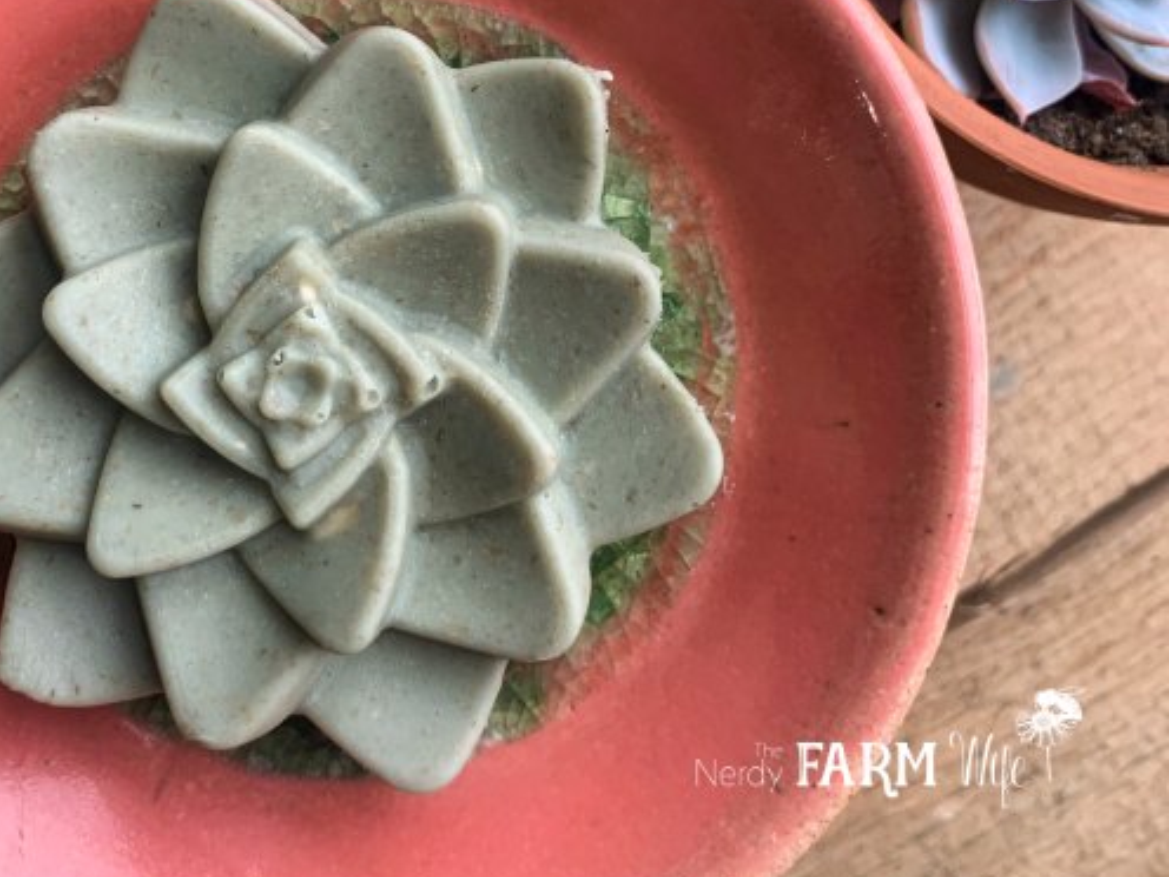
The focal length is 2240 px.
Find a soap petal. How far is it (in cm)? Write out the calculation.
Location: (340, 559)
Opposite edges: (298, 621), (406, 465)
Span in the image = sqrt((406 - 298)^2 + (621 - 465)^2) = 190 px
Physical span ≈ 1.7 cm
Distance from the camera = focal length * physical span / span in the image = 2240 * 1.7 / 190 = 20.0 cm
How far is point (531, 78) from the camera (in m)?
0.210
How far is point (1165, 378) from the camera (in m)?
0.324
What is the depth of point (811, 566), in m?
0.226
